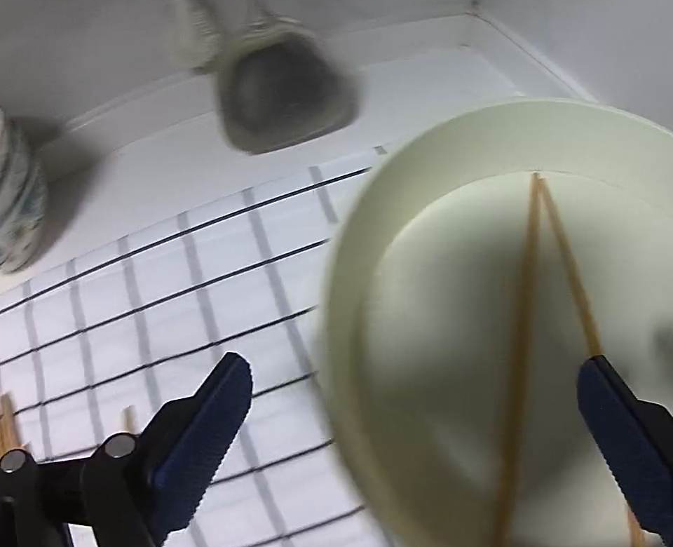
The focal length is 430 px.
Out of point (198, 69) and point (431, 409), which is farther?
point (198, 69)

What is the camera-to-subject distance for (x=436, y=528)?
167mm

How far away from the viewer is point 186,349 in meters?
0.246

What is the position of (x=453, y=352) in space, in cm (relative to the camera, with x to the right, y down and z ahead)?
(5.8, 4.1, 21.0)

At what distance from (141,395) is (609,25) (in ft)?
1.328

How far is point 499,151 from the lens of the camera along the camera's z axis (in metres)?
0.246

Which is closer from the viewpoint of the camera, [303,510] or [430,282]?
[303,510]

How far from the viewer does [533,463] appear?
17.7 centimetres

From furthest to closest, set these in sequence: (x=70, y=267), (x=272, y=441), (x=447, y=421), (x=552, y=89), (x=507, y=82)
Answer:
1. (x=507, y=82)
2. (x=552, y=89)
3. (x=70, y=267)
4. (x=272, y=441)
5. (x=447, y=421)

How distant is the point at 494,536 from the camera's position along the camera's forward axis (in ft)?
0.528

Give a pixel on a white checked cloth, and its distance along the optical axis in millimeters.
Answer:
(135, 304), 259 millimeters

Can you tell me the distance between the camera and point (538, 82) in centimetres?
32.1

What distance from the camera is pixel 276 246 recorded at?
27.0cm

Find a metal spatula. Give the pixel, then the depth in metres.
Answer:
(282, 101), 0.287 metres

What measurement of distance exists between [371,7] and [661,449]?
1.291 ft

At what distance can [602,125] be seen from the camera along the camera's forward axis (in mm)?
224

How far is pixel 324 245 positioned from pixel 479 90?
217mm

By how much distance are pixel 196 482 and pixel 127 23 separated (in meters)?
0.329

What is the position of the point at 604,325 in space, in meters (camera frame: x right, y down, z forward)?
(0.148, 0.032, 0.206)
